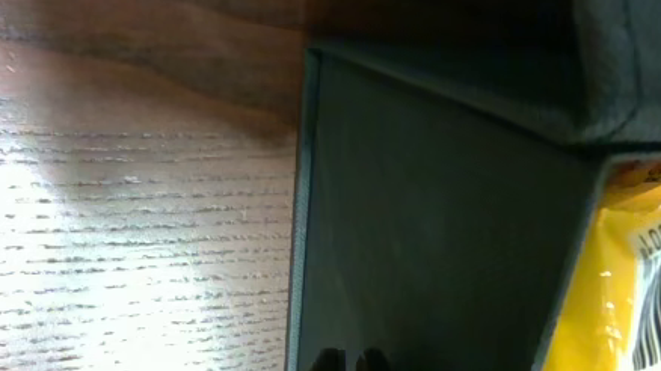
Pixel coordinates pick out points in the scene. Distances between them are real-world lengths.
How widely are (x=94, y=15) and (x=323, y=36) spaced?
4.8 centimetres

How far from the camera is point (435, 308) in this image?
0.078 m

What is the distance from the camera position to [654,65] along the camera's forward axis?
0.152 ft

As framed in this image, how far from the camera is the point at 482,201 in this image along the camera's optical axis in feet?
0.218

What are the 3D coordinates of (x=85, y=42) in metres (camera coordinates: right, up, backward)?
(-0.048, 0.028, -0.099)

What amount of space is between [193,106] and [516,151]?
0.247 feet

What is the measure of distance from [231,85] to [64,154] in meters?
0.038

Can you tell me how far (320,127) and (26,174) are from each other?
2.52 inches

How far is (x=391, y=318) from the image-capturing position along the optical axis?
0.092 metres

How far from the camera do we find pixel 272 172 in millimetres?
124

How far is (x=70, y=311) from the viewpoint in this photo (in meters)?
0.118

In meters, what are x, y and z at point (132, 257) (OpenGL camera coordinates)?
(-0.048, -0.017, -0.119)

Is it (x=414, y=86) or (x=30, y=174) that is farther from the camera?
(x=30, y=174)

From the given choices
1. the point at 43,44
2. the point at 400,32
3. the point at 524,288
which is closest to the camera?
the point at 524,288

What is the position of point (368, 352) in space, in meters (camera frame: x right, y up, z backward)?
(0.007, -0.030, -0.088)

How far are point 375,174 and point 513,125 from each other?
0.038 m

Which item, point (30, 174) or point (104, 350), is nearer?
point (30, 174)

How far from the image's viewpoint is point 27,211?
0.107 metres

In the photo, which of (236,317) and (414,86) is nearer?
(414,86)

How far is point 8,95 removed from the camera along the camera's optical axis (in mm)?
98

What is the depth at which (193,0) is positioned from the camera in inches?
4.05

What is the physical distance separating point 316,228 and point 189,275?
35 millimetres

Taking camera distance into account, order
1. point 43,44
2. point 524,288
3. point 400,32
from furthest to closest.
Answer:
point 400,32
point 43,44
point 524,288
